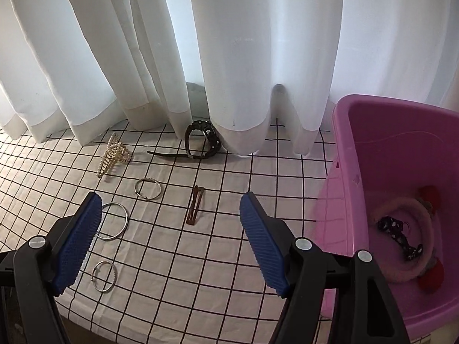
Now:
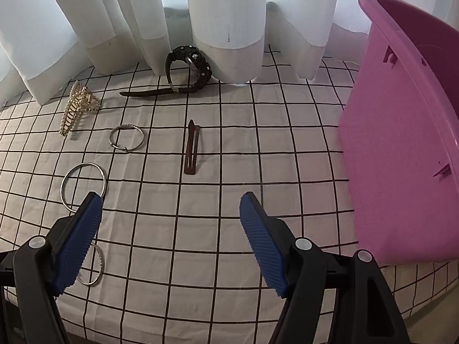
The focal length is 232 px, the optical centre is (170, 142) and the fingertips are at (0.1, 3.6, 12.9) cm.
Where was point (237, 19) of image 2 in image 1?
[241, 108]
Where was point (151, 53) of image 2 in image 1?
[175, 121]
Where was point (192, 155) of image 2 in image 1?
[194, 211]
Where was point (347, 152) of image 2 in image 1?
[320, 221]
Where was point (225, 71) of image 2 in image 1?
[232, 145]
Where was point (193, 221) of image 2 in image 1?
[186, 258]
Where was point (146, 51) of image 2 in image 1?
[171, 120]
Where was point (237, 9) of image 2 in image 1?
[241, 102]
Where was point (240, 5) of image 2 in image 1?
[243, 99]
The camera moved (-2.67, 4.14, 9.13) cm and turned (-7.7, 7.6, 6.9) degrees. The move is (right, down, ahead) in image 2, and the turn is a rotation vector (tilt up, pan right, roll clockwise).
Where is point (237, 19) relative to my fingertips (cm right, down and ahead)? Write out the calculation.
Match in image 1: (241, 108)
Lens distortion: too large to triangulate
Depth ≈ 23.2 cm
Right of the camera ≈ 7.7 cm
Down from the camera ≈ -14.1 cm
From the fingertips = (right, down, depth) − fingertips = (7.7, -14.1, 23.2) − (0.1, 3.6, 12.9) = (7.6, -17.7, 10.3) cm
If I closed now, would that point be between the fingertips? no
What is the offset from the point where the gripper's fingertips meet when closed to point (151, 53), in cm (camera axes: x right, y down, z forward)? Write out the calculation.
Match in image 1: (175, 121)
Lens distortion: too large to triangulate
Depth ≈ 32.9 cm
Right of the camera ≈ -2.9 cm
Down from the camera ≈ -13.4 cm
From the fingertips = (right, down, depth) − fingertips = (-2.9, -13.4, 32.9) − (0.1, 3.6, 12.9) = (-3.0, -17.0, 20.0) cm
If I closed now, would that point be between the fingertips? no
